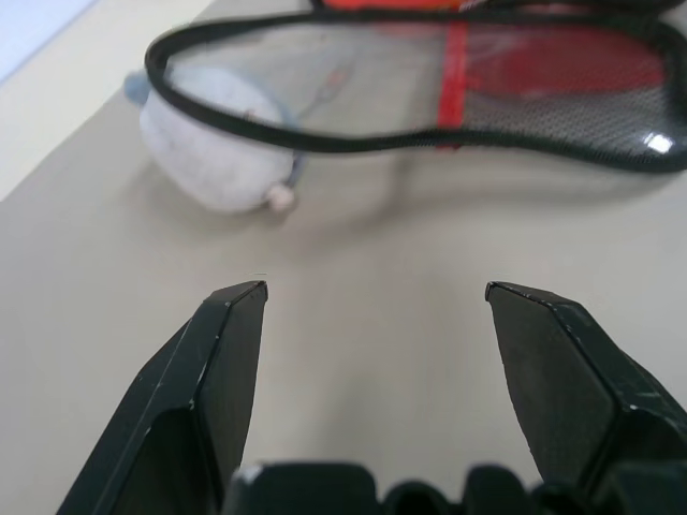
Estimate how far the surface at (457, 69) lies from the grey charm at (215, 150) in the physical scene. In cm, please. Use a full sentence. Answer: Measured point to point, the grey charm at (215, 150) and the surface at (457, 69) are 12.8 centimeters apart.
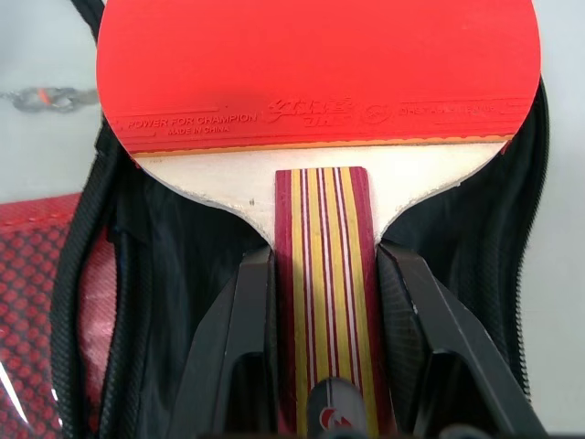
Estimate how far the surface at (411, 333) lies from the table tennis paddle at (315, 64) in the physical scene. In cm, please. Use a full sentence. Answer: Measured point to point, the table tennis paddle at (315, 64) and the surface at (411, 333) are 7.8 centimeters apart.
